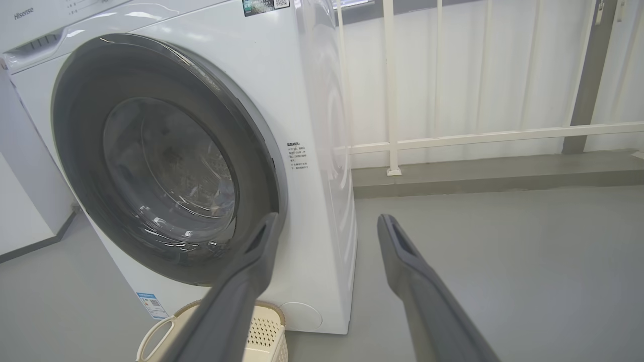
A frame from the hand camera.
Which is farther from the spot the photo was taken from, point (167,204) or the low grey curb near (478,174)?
The low grey curb near (478,174) is further away.
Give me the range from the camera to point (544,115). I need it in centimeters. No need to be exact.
Point (544,115) sits about 100 cm away.
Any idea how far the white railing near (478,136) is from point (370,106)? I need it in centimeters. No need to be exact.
Roughly 49 cm in a straight line.
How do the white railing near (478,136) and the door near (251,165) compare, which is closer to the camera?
The closer one is the door.
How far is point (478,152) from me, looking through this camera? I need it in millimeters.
Roughly 1170 mm.
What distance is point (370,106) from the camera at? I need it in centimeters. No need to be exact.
It's roughly 109 cm from the lens.
